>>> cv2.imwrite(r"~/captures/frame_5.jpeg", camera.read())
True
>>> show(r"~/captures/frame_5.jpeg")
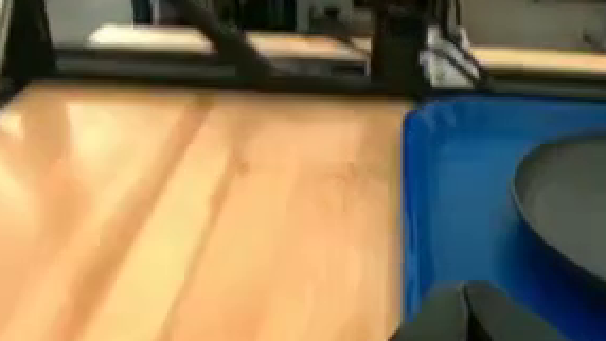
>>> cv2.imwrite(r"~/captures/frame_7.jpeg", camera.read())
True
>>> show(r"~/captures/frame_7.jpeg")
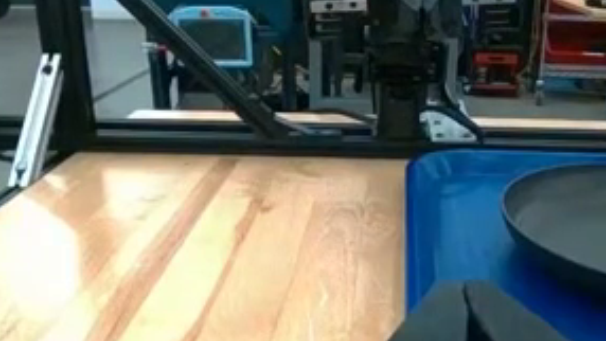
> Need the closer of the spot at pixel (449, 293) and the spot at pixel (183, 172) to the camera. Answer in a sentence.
In the depth comparison of the spot at pixel (449, 293) and the spot at pixel (183, 172), the closer one is the spot at pixel (449, 293).
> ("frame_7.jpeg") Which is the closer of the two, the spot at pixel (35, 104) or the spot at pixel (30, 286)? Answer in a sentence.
Looking at the spot at pixel (35, 104) and the spot at pixel (30, 286), what sits nearer the lens is the spot at pixel (30, 286).
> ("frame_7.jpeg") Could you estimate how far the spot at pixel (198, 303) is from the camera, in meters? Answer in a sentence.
The camera is separated from the spot at pixel (198, 303) by 0.473 m.
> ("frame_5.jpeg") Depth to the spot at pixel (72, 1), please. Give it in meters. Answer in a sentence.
The spot at pixel (72, 1) lies at roughly 3.553 m from the camera.
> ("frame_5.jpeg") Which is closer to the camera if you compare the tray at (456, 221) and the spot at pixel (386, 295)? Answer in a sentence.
Checking the tray at (456, 221) against the spot at pixel (386, 295), the one with less depth is the spot at pixel (386, 295).
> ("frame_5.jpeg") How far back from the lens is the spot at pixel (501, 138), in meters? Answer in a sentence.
Seen from the camera, the spot at pixel (501, 138) lies at a depth of 0.611 m.
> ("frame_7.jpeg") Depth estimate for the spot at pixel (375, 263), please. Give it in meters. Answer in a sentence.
Along the camera's viewing axis, the spot at pixel (375, 263) is 0.519 m out.
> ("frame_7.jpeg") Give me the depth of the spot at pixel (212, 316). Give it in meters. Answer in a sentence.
The photo places the spot at pixel (212, 316) at a depth of 0.455 m.
